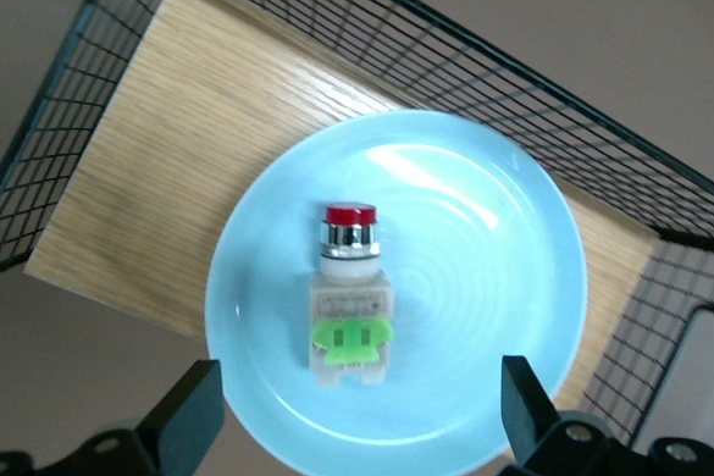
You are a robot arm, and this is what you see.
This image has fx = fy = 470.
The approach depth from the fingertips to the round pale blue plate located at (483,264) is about 3 in.
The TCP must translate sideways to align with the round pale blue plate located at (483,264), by 2 in right.
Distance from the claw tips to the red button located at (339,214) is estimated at 3 in.
